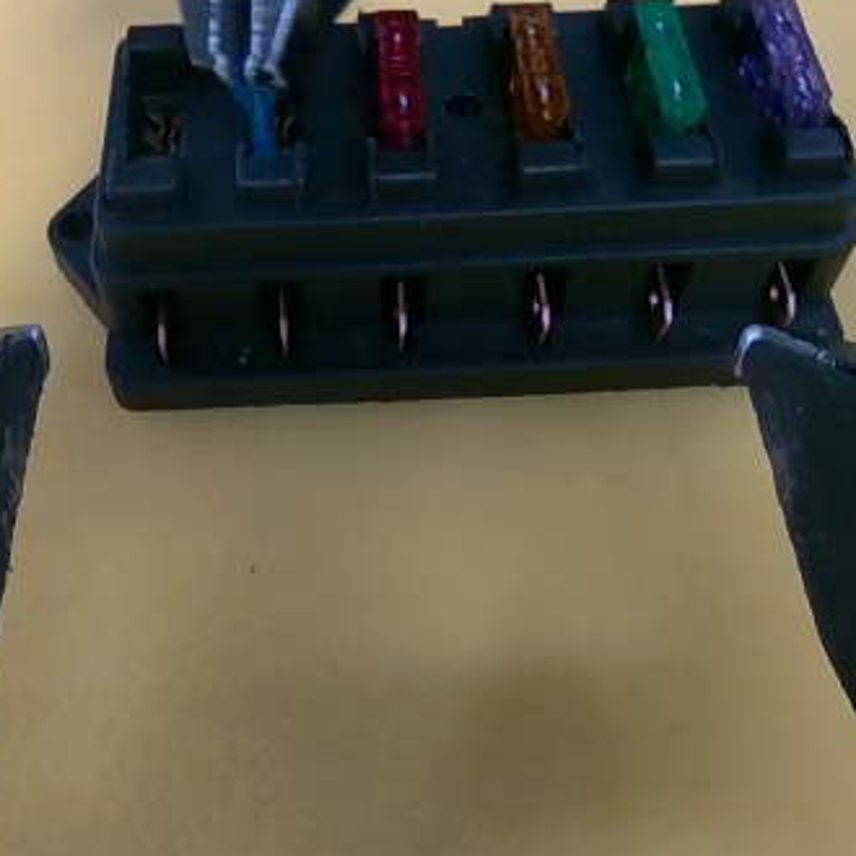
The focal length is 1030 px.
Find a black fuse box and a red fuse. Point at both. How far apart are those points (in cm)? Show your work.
Black fuse box: pixel (483, 258), depth ~ 12.7 cm
Red fuse: pixel (403, 99), depth ~ 12.7 cm
Offset across the image ~ 2.2 cm
Depth offset = 12.7 - 12.7 = 0.0 cm
Total distance = sqrt(offset across the image**2 + depth offset**2) = sqrt(2.2**2 + 0.0**2) = 2.2 cm
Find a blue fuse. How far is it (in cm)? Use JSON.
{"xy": [782, 73], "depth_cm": 12.9}
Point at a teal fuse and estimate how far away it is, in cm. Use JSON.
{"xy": [667, 99], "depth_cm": 12.5}
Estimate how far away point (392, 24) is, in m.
0.13
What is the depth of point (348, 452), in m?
0.14
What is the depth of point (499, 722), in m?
0.11
